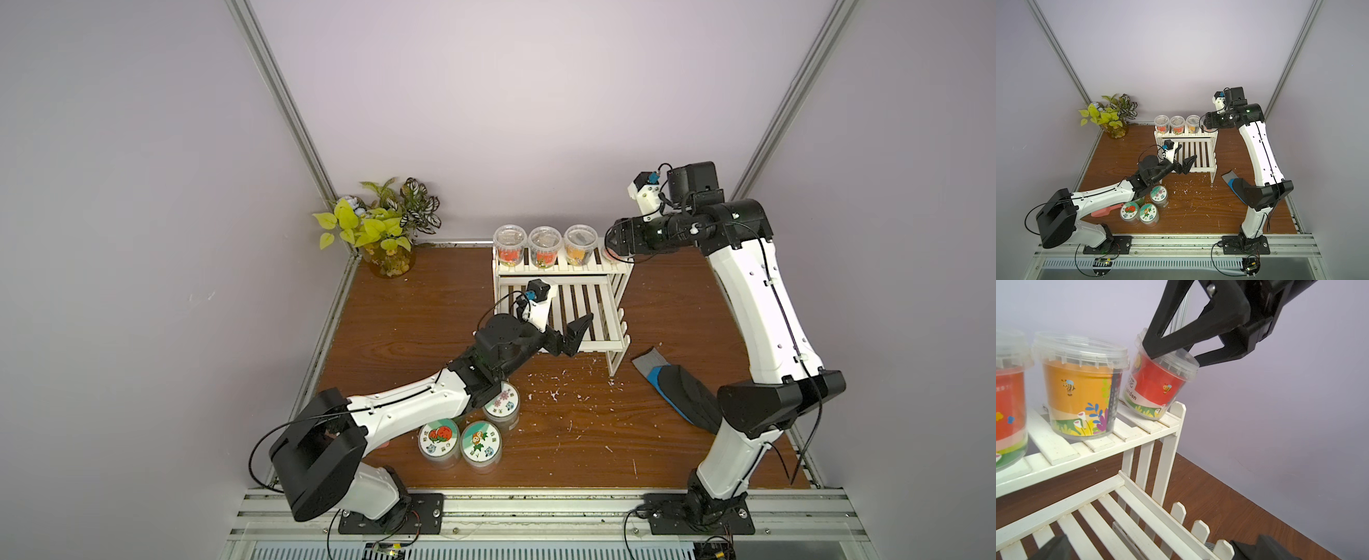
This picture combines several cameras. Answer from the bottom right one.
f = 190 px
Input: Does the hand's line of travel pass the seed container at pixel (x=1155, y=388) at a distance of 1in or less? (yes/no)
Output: no
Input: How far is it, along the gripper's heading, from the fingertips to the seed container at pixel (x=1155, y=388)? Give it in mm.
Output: 118
